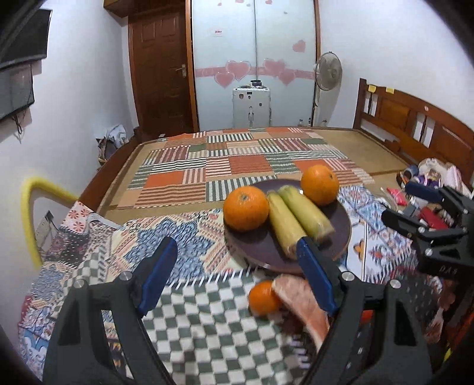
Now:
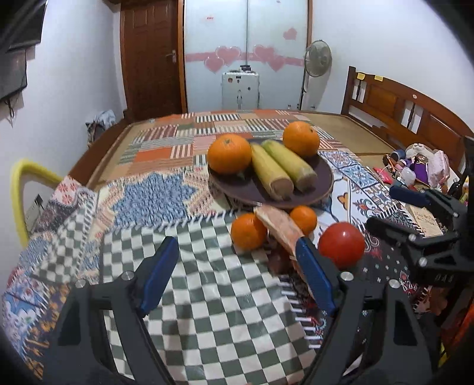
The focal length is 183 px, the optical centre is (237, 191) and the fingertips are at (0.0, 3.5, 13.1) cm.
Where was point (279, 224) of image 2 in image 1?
[295, 297]
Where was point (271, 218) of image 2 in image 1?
[288, 293]
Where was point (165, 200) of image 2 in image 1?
[180, 253]
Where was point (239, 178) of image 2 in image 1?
[255, 232]
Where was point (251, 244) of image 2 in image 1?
[267, 310]
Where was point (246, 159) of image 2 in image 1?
[263, 216]
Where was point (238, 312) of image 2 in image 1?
[253, 370]
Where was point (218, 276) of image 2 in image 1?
[235, 337]
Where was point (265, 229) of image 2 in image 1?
[282, 303]
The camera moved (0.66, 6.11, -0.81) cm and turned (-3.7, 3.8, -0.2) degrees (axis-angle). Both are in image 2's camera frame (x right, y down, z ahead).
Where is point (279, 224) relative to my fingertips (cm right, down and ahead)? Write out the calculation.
In image 1: (295, 297)
Lens distortion: too large to triangulate
Depth by eye: about 15.9 cm
Right of the camera = (x - centre x) * depth / focal length = (279 - 237) * 15.9 / 183 = 3.6 cm
Down from the camera = (y - centre y) * depth / focal length = (224 - 191) * 15.9 / 183 = 2.9 cm
From the fingertips = (right, down, depth) - fingertips = (3.6, 2.9, 15.9) - (0.0, 3.5, 13.1) = (3.6, -0.6, 2.8) cm
Would closing now pinch that exact spot? no
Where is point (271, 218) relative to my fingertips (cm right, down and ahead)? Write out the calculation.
In image 1: (288, 293)
Lens distortion: too large to triangulate
Depth by eye: about 16.1 cm
Right of the camera: about 3.1 cm
Down from the camera: about 2.5 cm
From the fingertips = (right, down, depth) - fingertips = (3.1, 2.5, 16.1) - (0.0, 3.5, 13.1) = (3.1, -1.0, 3.0) cm
Would closing now pinch that exact spot? no
